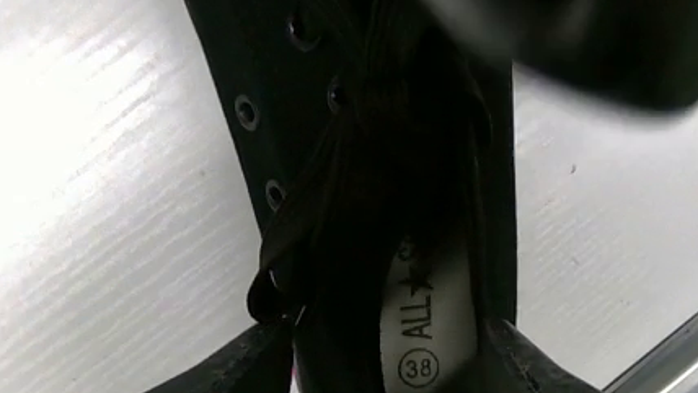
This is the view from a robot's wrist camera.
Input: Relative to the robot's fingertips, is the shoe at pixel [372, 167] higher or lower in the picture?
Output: higher
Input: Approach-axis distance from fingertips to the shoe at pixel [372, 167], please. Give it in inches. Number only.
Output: 0.7
